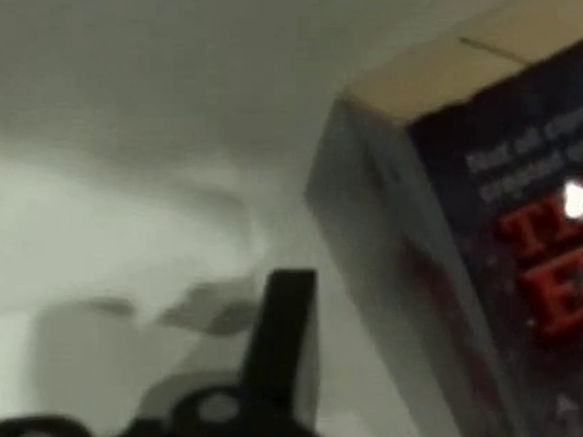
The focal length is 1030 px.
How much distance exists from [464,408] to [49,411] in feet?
0.227

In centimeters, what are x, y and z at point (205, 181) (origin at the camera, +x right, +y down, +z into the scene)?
(-1.3, -0.6, 16.2)

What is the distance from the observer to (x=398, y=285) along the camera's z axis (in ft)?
0.577

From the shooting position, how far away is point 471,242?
14.9 cm

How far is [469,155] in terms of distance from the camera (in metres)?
0.145

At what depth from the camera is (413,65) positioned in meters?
0.159

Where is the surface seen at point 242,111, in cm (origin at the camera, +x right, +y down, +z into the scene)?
(-0.7, -1.7, 16.1)

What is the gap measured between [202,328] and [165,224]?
0.019 m

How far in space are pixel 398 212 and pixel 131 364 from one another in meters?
0.049

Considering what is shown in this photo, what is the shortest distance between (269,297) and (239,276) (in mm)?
24

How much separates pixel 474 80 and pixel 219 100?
40mm

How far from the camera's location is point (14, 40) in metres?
0.149

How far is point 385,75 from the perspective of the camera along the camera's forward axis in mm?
161

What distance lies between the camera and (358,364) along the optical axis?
178 mm

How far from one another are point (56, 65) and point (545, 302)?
0.263 ft

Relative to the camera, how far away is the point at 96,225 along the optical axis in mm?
159

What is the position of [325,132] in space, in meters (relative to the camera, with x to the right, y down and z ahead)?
(0.006, -0.014, 0.165)

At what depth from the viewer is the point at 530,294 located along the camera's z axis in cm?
15.4
